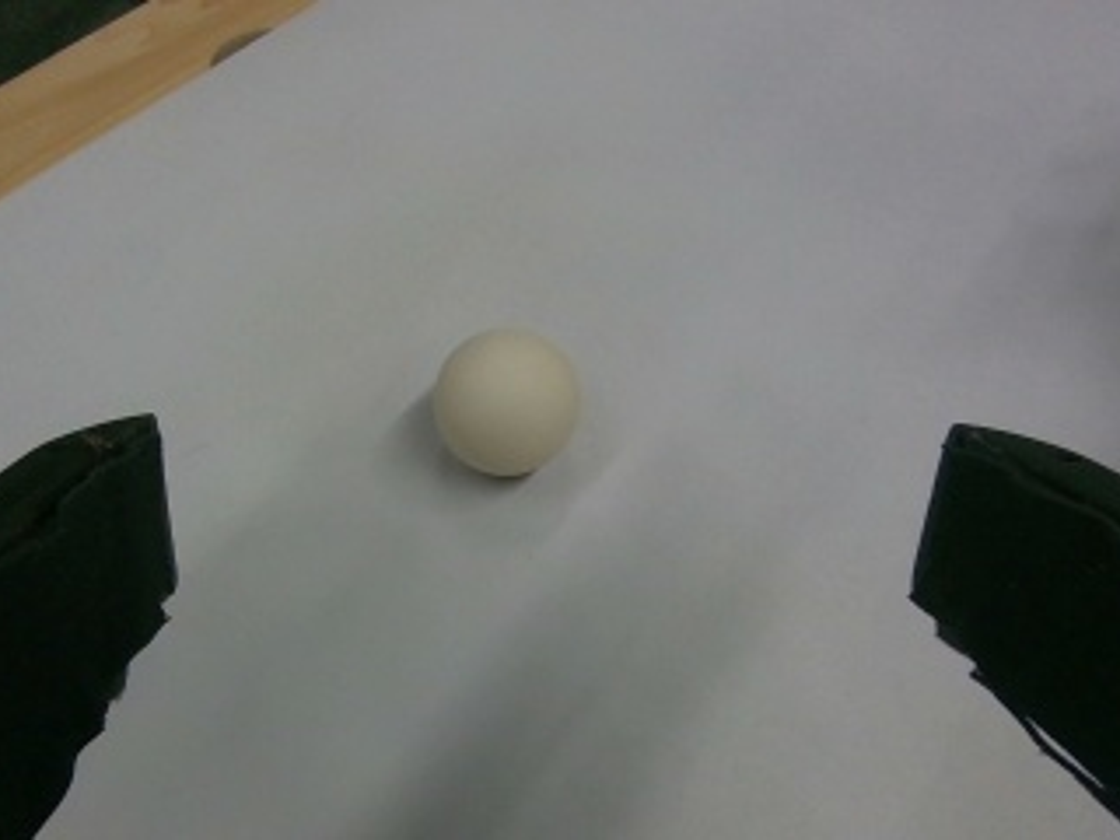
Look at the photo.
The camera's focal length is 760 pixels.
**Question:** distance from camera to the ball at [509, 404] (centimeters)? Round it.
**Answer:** Roughly 19 cm from the viewpoint.

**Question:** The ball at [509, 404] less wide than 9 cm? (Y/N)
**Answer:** Y

